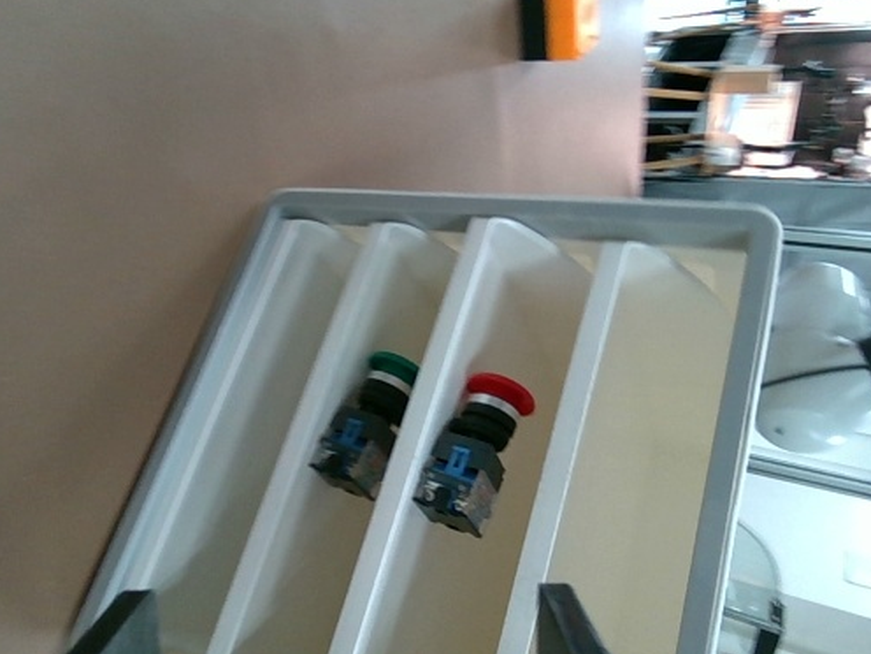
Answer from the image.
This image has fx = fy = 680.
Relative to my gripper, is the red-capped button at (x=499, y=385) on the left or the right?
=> right
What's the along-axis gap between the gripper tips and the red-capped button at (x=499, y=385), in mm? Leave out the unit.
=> 183
